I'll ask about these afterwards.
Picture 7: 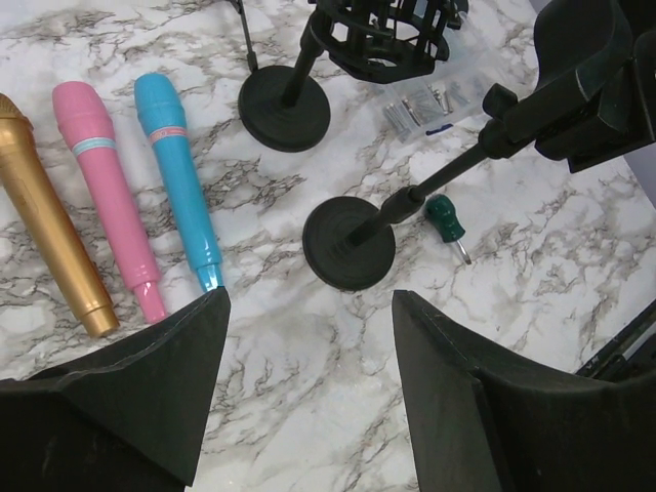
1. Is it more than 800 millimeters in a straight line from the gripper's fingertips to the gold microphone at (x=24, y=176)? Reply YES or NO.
NO
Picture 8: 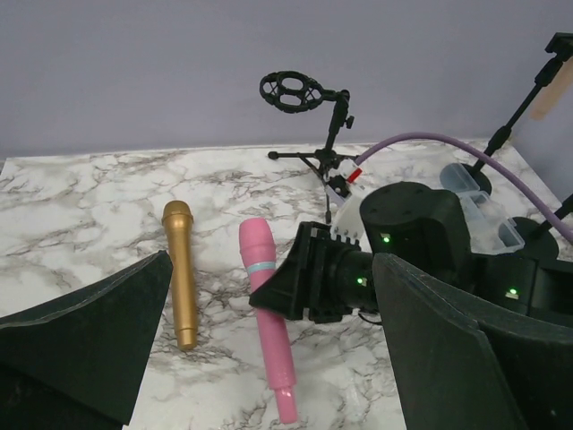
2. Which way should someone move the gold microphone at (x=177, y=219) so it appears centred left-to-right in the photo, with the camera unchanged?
Right
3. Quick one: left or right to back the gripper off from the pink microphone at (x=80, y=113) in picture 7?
Right
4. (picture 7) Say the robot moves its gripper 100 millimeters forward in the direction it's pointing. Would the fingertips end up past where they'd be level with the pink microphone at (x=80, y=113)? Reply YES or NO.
NO
